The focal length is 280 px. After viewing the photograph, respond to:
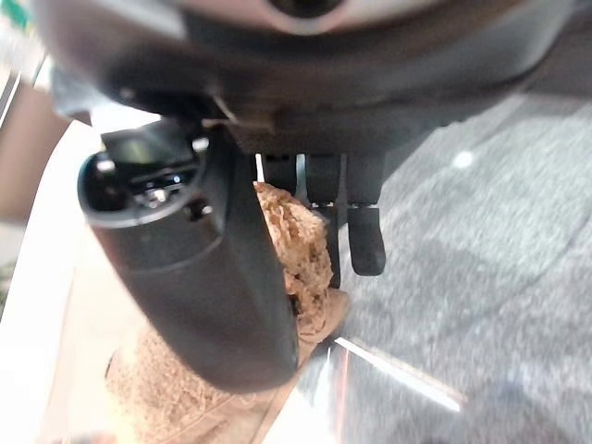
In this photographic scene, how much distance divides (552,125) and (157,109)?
176 millimetres

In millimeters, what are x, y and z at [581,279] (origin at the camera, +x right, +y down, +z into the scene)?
(134, 23, 128)

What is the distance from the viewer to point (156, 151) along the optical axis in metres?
0.057

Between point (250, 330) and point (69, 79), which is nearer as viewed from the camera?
point (69, 79)

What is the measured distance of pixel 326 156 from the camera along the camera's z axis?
4.54 inches

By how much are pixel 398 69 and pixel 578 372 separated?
13.9cm

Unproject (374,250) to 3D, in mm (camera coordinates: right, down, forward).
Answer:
(36, 9, 125)

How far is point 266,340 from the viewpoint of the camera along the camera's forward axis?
3.29 inches

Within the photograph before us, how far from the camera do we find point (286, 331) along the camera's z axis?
9.0 cm

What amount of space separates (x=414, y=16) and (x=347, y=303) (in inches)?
4.63

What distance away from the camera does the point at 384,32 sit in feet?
0.140

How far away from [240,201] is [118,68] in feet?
0.104

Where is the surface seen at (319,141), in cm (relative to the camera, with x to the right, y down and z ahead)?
(0.7, -2.4, 7.4)

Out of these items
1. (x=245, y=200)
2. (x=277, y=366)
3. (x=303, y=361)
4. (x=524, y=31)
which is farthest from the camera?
(x=303, y=361)

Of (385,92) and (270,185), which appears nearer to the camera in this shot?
(385,92)

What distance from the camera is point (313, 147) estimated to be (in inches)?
3.06

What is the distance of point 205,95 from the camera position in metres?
0.052

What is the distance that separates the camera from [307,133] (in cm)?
6.9

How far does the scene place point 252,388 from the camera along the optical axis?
94mm

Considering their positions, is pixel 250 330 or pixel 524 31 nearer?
pixel 524 31

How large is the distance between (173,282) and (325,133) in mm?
49

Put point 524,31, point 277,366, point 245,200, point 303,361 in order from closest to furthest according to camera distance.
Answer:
point 524,31
point 245,200
point 277,366
point 303,361

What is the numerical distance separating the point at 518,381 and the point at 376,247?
0.095 meters
